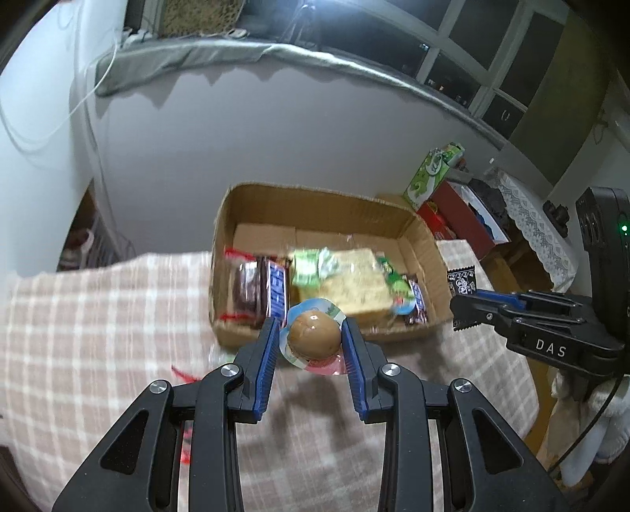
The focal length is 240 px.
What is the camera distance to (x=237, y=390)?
0.229 feet

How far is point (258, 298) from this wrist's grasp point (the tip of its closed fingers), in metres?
0.09

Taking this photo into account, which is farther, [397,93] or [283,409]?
[397,93]

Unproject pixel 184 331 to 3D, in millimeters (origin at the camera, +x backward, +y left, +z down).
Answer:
(-209, 124, 69)

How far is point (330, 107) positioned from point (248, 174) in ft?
0.99

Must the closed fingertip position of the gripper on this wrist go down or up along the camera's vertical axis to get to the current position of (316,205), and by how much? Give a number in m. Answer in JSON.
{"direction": "up", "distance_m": 0.105}

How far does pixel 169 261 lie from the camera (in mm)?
247

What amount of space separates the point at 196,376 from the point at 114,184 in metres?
0.64

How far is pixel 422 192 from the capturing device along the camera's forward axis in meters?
0.85

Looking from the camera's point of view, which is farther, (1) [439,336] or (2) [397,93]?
(2) [397,93]

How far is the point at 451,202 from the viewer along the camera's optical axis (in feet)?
2.42

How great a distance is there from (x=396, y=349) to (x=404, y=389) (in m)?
0.22

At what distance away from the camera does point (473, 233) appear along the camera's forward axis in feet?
2.21

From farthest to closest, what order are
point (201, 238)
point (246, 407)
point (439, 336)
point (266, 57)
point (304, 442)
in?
point (201, 238) → point (266, 57) → point (439, 336) → point (304, 442) → point (246, 407)

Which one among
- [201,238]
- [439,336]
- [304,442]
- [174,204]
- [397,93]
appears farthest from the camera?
[201,238]

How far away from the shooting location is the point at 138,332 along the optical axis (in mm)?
190

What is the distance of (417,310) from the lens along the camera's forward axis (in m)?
0.27

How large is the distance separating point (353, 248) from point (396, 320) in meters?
0.11

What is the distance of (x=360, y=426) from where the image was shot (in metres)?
0.20

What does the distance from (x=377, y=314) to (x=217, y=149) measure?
56.6cm

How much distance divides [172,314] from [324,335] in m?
0.18

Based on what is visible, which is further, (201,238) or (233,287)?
(201,238)

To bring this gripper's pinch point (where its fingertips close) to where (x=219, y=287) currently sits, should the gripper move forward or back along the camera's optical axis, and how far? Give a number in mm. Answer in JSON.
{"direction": "forward", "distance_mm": 72}

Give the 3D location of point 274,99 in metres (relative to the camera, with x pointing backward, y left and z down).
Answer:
(-0.491, 0.087, -0.395)

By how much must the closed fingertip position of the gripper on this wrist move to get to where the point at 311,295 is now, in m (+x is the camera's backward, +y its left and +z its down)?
(-0.095, -0.001, -0.003)

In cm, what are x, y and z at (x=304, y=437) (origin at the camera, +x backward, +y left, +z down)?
(-18.1, 0.6, 16.2)

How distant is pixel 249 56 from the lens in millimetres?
374
